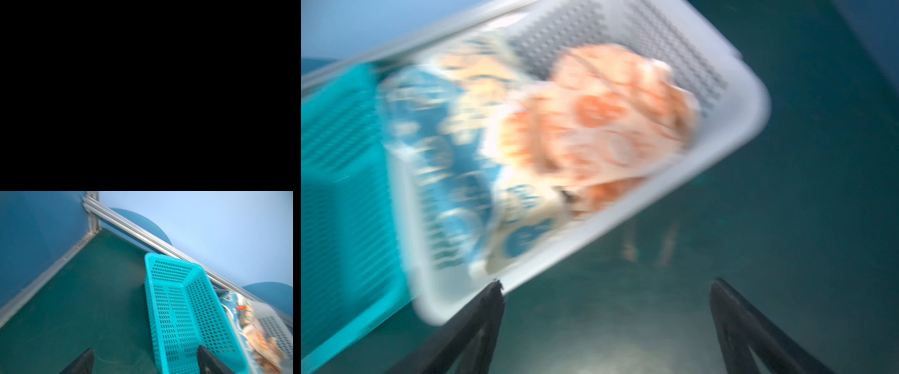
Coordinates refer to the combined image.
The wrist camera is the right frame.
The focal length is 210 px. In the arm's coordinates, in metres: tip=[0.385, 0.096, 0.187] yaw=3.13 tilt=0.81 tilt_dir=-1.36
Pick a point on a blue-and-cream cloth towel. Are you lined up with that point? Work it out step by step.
Blue-and-cream cloth towel: pixel (436, 155)
Spot straight below the gripper: (630, 266)
Offset right in the picture ≈ -0.204 m
Offset up in the picture ≈ 0.116 m
Picture right, in the arm's axes = (cos(yaw), sin(yaw)) = (cos(3.13), sin(3.13)) = (-1.000, 0.012)
Picture up, in the arm's axes = (-sin(yaw), cos(yaw)) = (-0.012, -1.000)
Move = offset right · picture right + offset up · picture up = -0.204 · (-1.000, 0.012) + 0.116 · (-0.012, -1.000) = (0.203, -0.118) m
Goal = tip + move = (0.385, 0.096) + (0.203, -0.118) = (0.588, -0.022) m
Distance to move = √(0.203² + (-0.118)²) = 0.235 m
Lined up (within 0.02 m)? 0.235 ≥ 0.02, so no
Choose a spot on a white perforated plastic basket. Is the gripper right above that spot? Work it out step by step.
White perforated plastic basket: pixel (747, 107)
Spot straight below the gripper: (630, 266)
Offset right in the picture ≈ 0.113 m
Offset up in the picture ≈ 0.123 m
Picture right, in the arm's axes = (cos(yaw), sin(yaw)) = (cos(3.13), sin(3.13)) = (-1.000, 0.012)
Picture up, in the arm's axes = (-sin(yaw), cos(yaw)) = (-0.012, -1.000)
Move = offset right · picture right + offset up · picture up = 0.113 · (-1.000, 0.012) + 0.123 · (-0.012, -1.000) = (-0.114, -0.122) m
Goal = tip + move = (0.385, 0.096) + (-0.114, -0.122) = (0.271, -0.026) m
Distance to move = √((-0.114)² + (-0.122)²) = 0.167 m
Lined up (within 0.02 m)? 0.167 ≥ 0.02, so no
